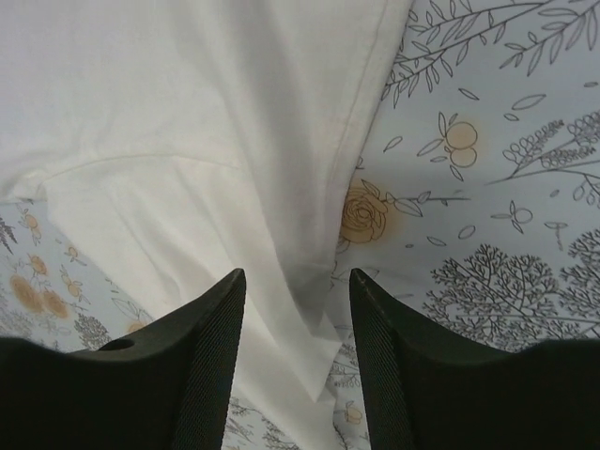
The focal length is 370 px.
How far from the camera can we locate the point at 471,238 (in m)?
0.143

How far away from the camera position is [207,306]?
0.332 feet

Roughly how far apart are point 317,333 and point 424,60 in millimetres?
136

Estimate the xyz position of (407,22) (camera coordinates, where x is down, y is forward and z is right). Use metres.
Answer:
(-0.068, 0.123, 0.036)

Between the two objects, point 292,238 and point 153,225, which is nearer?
point 292,238

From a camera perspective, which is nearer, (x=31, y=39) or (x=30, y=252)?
(x=31, y=39)

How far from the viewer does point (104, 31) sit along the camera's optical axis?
174 millimetres

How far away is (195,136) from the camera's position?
0.580 ft

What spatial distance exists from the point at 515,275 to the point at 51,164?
0.264m

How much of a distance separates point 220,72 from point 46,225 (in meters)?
0.198

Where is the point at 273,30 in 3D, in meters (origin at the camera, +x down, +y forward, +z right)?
(-0.075, 0.142, -0.010)

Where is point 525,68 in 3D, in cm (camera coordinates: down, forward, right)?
(-4.9, 11.5, 7.0)

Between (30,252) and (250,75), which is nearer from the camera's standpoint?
(250,75)

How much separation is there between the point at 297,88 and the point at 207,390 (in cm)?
11.4

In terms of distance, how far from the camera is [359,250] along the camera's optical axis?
0.167m

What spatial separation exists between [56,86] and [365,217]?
183 mm

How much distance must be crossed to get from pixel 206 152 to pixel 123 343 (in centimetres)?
11.8

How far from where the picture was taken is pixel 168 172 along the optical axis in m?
0.193

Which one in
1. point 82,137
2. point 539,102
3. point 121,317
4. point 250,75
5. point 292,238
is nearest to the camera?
point 539,102

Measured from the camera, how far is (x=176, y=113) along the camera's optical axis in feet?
0.577

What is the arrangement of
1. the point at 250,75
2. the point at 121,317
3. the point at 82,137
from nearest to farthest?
1. the point at 250,75
2. the point at 82,137
3. the point at 121,317

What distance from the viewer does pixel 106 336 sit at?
300 millimetres

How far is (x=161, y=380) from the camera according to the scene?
6.2cm
